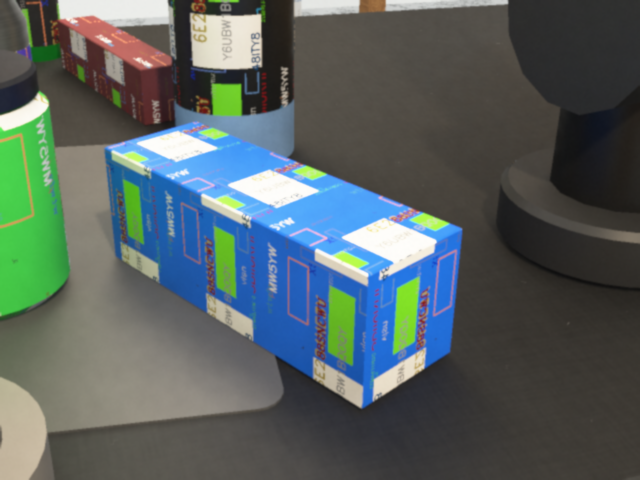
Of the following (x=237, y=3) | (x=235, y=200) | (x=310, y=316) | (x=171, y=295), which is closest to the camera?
(x=310, y=316)

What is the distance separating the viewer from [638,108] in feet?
1.489

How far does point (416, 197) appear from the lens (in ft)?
1.903

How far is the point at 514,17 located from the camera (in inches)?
18.88

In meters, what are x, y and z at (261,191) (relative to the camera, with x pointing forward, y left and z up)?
(0.416, 0.028, 0.023)

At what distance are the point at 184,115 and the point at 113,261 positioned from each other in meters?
0.158

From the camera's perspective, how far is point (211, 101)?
0.593 metres

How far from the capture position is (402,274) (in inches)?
14.27

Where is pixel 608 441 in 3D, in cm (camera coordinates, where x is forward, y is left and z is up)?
(36.2, -12.1, -8.5)

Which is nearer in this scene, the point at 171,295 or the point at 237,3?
the point at 171,295

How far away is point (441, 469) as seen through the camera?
1.133ft

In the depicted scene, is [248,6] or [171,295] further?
[248,6]

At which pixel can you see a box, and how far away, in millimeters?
(119, 67), 711 millimeters

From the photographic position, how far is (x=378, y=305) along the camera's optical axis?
1.173 ft

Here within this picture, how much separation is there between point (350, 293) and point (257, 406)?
6.8 cm

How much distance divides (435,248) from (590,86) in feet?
0.460

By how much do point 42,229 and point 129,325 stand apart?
0.211 feet

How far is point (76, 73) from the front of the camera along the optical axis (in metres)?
0.809
